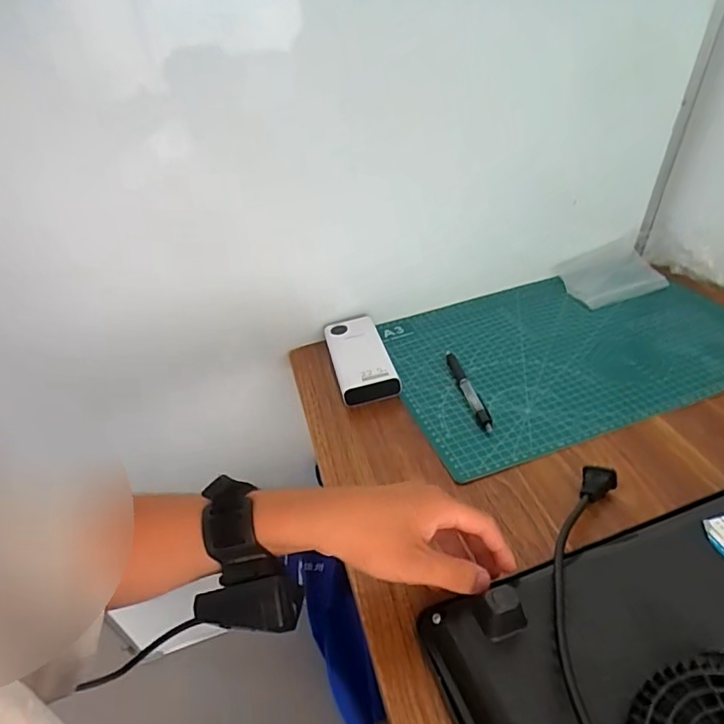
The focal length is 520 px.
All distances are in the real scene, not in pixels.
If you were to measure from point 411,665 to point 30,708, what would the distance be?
8.96 inches

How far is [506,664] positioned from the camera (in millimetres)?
319

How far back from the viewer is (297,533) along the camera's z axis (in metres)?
0.330

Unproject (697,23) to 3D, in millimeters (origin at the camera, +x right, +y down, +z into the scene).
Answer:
(381, -384, 586)

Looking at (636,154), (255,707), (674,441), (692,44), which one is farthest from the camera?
(255,707)

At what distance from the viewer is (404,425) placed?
559mm

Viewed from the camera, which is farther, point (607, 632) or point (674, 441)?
point (674, 441)

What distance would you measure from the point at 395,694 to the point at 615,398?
37.4 cm

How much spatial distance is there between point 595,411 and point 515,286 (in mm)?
285

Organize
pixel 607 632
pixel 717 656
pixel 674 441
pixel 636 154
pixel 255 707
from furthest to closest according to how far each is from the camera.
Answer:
pixel 255 707, pixel 636 154, pixel 674 441, pixel 607 632, pixel 717 656

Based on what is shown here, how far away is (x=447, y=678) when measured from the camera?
33.6 cm

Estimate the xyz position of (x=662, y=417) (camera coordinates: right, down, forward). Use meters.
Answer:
(0.301, 0.056, 0.517)

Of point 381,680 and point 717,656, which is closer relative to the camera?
point 717,656

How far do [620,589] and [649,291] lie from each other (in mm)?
491

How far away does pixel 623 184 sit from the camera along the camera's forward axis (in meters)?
0.718

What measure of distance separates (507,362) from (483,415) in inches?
4.36

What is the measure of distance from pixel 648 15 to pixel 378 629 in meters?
0.651

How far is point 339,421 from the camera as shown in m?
0.575

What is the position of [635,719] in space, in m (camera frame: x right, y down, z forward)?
(0.146, 0.191, 0.276)

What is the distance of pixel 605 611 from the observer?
1.141ft

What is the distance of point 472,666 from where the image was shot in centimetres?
32.9

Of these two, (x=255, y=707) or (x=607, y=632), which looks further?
(x=255, y=707)

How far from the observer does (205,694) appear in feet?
3.714
